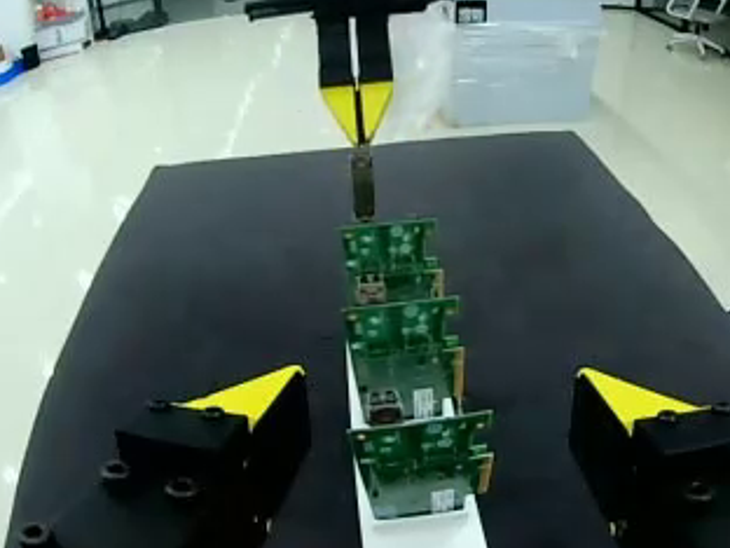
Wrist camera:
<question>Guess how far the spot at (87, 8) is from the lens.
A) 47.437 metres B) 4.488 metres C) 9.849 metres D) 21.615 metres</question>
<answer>B) 4.488 metres</answer>
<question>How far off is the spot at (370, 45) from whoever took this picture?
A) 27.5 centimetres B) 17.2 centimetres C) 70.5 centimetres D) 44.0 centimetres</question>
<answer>A) 27.5 centimetres</answer>
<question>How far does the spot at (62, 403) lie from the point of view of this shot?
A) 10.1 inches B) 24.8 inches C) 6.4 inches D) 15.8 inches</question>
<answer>D) 15.8 inches</answer>
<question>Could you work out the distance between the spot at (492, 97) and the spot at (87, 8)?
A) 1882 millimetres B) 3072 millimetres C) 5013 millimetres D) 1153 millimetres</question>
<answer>C) 5013 millimetres</answer>
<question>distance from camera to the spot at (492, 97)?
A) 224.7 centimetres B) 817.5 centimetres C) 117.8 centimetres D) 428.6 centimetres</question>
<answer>A) 224.7 centimetres</answer>
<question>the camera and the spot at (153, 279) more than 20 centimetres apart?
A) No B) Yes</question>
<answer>B) Yes</answer>
